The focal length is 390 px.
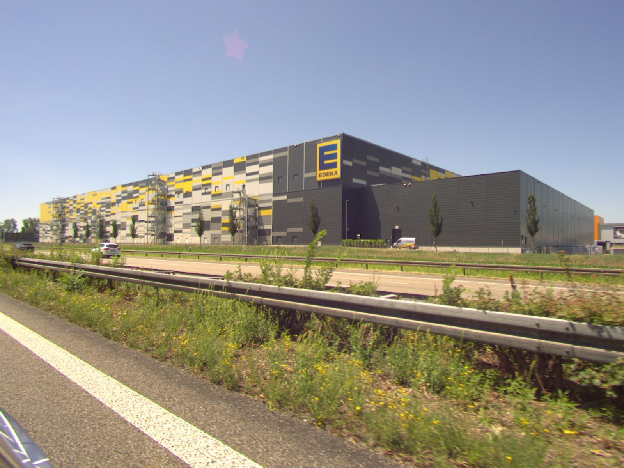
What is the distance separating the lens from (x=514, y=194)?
7549 cm

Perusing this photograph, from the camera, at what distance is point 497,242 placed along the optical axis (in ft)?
254

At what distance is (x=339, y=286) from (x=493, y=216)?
73402 mm

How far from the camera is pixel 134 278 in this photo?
886 cm

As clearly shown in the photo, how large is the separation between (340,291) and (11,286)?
9849 mm

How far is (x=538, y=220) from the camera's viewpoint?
52.9 metres

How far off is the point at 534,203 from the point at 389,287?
4807 cm

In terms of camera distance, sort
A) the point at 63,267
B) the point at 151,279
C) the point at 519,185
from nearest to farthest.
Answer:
the point at 151,279, the point at 63,267, the point at 519,185

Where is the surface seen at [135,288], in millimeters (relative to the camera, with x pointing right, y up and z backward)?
(-5263, -1597, -11711)

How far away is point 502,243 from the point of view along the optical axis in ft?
252

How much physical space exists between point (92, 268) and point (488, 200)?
265 ft

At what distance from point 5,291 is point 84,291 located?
2806 millimetres

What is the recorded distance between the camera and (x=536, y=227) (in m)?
52.6

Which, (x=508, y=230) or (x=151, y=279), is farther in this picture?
(x=508, y=230)

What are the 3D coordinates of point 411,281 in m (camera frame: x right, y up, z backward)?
(4.70, -2.17, -18.28)

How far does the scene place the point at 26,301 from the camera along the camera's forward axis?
32.0 ft

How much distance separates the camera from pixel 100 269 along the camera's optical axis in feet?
33.2

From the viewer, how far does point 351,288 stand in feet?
44.5

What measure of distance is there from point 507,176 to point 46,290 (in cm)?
8096

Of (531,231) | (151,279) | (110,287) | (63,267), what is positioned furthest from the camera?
(531,231)

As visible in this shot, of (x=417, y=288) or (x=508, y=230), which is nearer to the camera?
(x=417, y=288)

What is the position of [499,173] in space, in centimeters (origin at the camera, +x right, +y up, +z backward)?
(3773, 1182, -7736)

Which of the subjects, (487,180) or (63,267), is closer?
(63,267)
